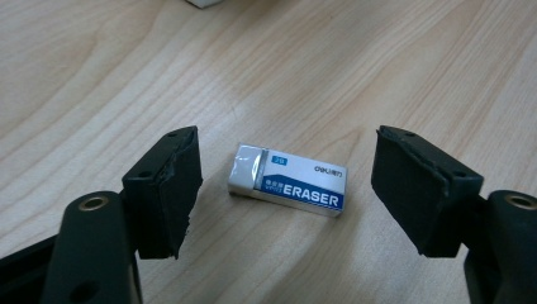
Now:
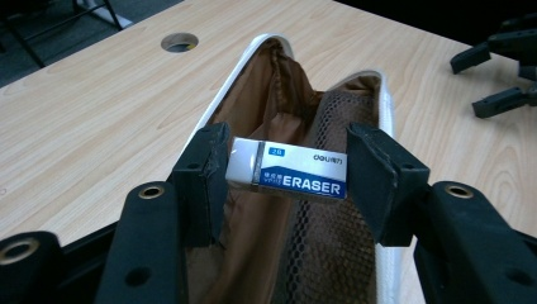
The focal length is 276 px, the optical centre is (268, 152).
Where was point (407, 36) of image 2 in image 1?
out of view
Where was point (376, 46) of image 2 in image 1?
out of view
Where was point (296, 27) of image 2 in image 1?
out of view
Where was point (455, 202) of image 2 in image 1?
on the gripper
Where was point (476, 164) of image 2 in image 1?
out of view
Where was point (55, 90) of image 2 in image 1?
out of view
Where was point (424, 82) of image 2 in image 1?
out of view
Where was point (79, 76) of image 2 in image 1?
out of view
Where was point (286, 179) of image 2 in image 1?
moved
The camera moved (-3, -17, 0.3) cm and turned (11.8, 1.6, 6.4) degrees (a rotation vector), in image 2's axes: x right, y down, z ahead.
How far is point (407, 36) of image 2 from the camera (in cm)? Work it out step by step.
In image 1: out of view, so can't triangulate
Depth: about 40.5 cm
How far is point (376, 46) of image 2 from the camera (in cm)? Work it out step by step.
In image 1: out of view, so can't triangulate
Depth: about 38.3 cm
